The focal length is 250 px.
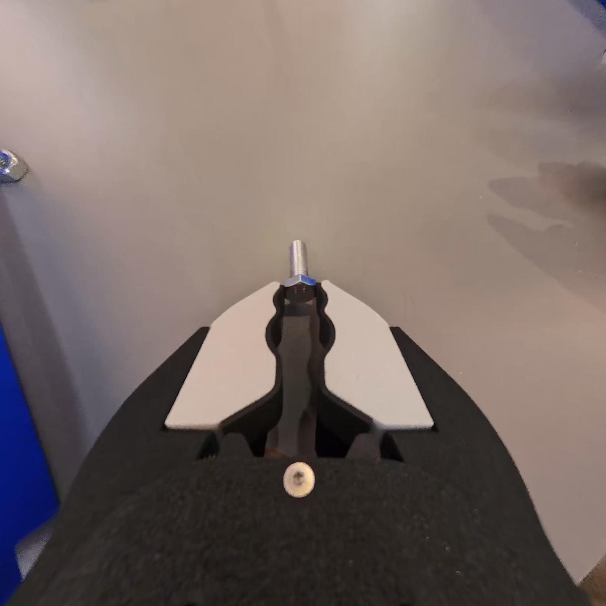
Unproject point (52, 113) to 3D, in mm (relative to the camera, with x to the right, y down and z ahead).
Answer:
(-166, -125, 168)

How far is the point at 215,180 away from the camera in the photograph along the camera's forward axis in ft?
0.542

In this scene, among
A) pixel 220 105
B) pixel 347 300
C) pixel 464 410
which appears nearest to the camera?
pixel 464 410

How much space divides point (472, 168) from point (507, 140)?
4.0 cm

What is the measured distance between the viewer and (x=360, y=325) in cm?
9.5

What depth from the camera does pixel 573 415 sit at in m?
0.145

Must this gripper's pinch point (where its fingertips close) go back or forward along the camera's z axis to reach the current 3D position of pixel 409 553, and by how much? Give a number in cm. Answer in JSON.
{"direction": "back", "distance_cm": 10.3}

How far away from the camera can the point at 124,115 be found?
0.562 ft

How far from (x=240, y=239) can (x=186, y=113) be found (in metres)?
0.102

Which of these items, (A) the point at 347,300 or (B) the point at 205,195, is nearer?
(A) the point at 347,300

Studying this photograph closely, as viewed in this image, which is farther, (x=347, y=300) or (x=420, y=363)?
(x=347, y=300)

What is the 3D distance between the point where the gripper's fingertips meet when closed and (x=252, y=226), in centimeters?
5.2

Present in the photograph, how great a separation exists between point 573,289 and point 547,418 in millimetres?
84

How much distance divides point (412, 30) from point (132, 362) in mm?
320

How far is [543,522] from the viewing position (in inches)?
5.17

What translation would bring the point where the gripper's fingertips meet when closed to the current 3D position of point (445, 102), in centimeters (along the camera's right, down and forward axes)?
(10.9, -14.3, 4.9)

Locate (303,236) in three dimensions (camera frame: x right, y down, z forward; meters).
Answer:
(0.000, -0.042, 0.160)

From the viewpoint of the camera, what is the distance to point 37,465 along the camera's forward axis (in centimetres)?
11.7

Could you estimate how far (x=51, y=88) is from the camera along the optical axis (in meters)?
0.172

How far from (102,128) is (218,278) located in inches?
5.18

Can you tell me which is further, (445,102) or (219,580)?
(445,102)

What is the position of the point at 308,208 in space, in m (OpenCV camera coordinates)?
(0.004, -0.062, 0.165)

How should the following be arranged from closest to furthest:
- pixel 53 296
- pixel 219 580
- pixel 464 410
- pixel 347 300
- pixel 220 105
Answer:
pixel 219 580
pixel 464 410
pixel 347 300
pixel 53 296
pixel 220 105

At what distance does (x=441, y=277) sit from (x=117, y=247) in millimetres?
198

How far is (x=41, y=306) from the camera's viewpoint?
14.0cm

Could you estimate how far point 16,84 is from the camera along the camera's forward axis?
0.561 ft

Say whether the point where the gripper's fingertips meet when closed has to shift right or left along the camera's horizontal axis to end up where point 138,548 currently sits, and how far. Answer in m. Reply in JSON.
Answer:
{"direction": "left", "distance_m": 0.025}
